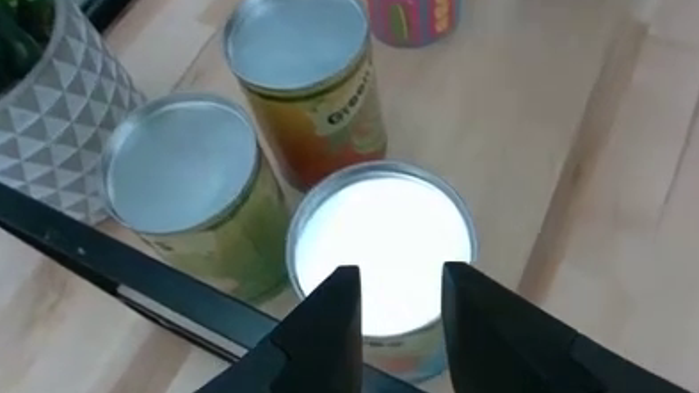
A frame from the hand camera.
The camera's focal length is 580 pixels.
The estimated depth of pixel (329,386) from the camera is 2.5in.
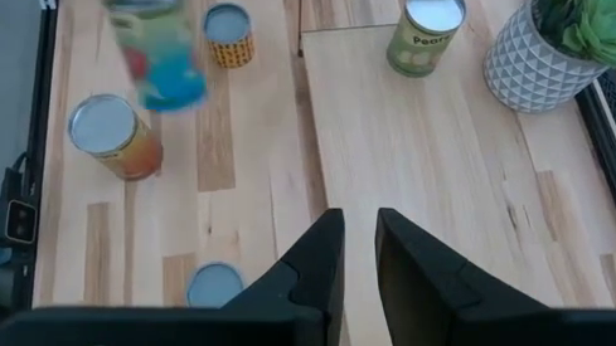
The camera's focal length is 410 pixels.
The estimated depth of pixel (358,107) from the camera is 20.2in.
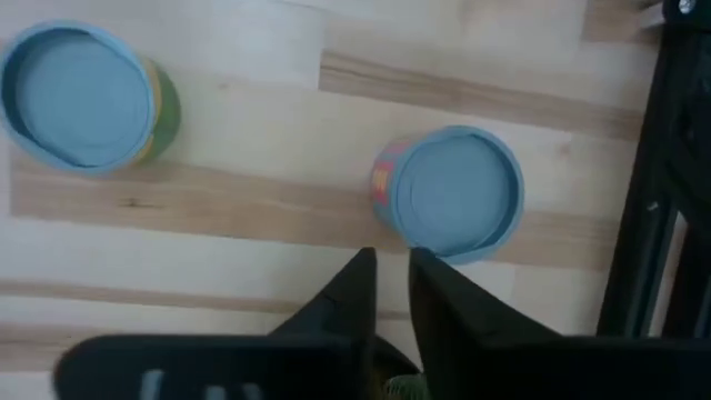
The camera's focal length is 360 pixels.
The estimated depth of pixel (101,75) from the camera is 6.4in.
